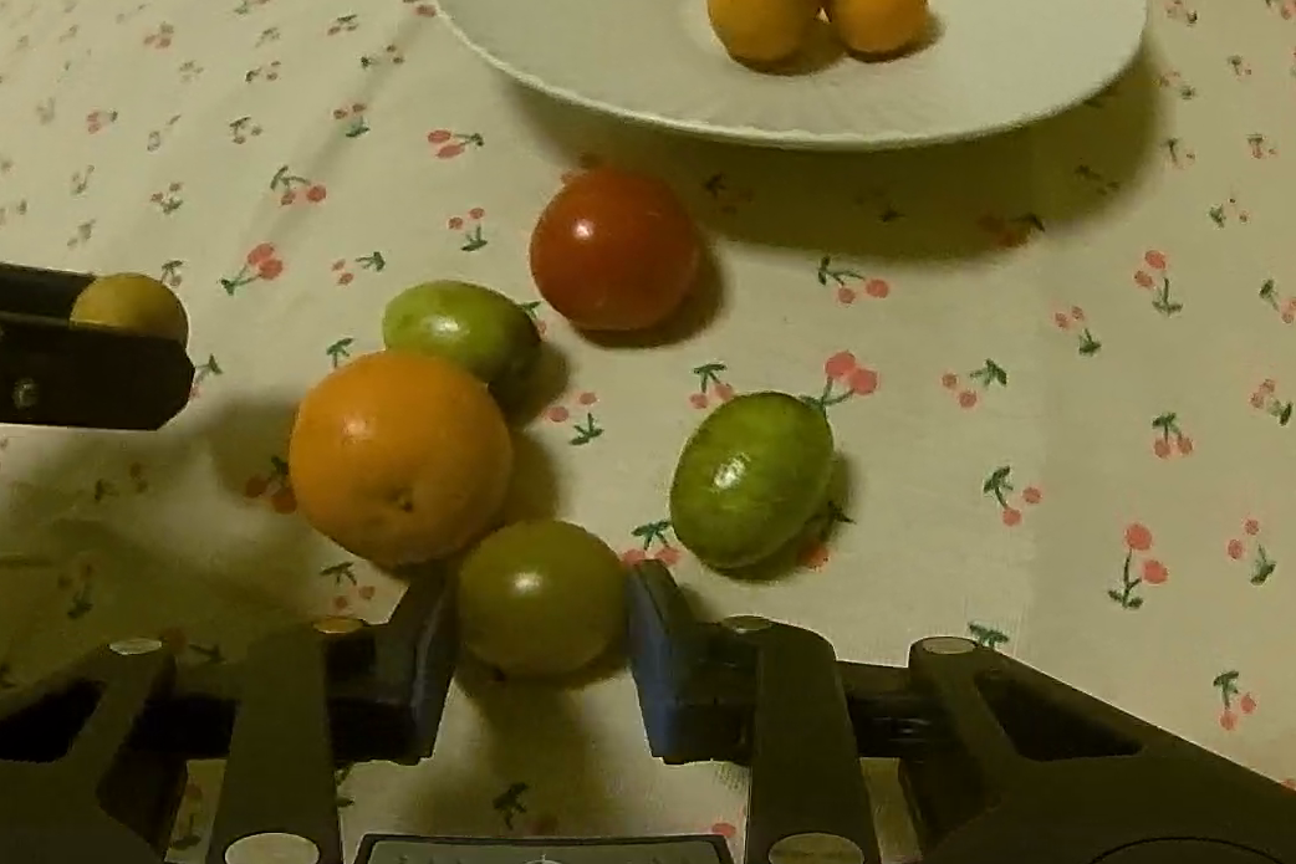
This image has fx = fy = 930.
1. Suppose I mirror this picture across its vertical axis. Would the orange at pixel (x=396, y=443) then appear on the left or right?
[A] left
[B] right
B
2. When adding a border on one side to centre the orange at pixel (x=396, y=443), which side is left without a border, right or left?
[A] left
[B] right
B
